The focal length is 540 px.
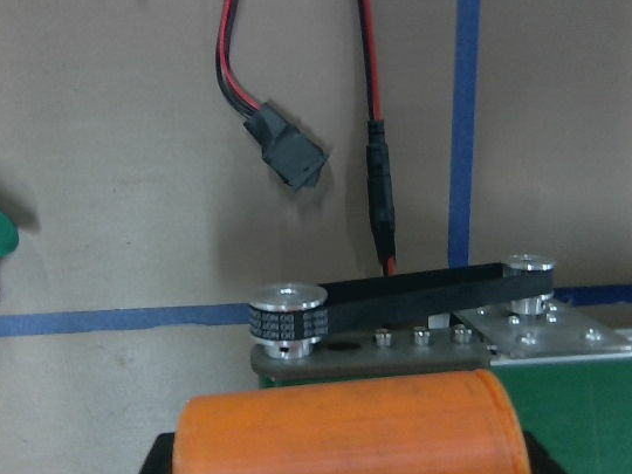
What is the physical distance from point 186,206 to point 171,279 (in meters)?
0.03

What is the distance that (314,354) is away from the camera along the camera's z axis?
189 mm

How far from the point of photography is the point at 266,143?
0.23m

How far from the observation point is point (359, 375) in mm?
186

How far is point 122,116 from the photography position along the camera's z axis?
0.751ft

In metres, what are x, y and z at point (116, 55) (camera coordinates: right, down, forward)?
(-0.083, -0.075, 0.224)

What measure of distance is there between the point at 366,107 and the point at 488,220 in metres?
0.08

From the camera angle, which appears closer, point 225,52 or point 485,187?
point 225,52

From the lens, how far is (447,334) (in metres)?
0.20

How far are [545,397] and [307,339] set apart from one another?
90mm

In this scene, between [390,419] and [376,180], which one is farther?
[376,180]

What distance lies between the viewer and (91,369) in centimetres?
24.9

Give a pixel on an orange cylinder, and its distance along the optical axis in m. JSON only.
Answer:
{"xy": [348, 450], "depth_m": 0.109}

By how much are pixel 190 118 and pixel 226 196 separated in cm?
3.6

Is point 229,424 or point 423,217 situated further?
point 423,217

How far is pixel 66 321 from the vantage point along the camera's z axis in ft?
0.80

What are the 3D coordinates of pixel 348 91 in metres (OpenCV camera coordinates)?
(0.014, -0.063, 0.237)

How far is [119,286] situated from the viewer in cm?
24.3
